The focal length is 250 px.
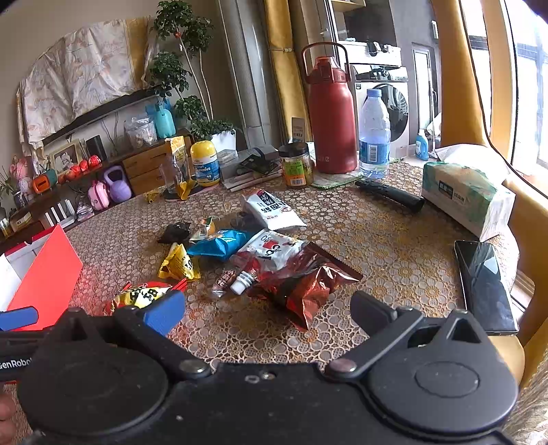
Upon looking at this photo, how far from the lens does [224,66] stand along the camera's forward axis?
60.48 inches

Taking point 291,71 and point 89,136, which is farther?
point 89,136

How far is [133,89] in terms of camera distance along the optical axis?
1.425m

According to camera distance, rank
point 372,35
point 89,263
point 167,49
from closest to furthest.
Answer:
point 89,263 → point 167,49 → point 372,35

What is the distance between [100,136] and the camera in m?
1.573

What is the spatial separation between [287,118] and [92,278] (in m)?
1.488

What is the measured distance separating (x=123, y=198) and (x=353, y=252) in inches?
67.12

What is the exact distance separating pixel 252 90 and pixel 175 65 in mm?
564

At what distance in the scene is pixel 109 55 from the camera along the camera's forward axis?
120.1 centimetres

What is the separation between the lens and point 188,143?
1588 millimetres

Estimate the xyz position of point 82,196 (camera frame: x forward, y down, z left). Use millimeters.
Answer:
(1556, -282, 1426)

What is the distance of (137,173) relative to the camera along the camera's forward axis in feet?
5.035

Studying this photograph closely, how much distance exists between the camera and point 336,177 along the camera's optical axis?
1.738 ft

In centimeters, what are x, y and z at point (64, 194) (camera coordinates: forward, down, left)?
(147.5, -30.4, 157.1)

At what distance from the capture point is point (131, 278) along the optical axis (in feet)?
1.202

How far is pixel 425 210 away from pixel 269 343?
0.338 metres

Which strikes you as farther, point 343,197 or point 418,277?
point 343,197

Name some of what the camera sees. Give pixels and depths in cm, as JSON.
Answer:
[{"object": "dark red foil bag", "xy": [301, 284], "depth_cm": 24.3}]
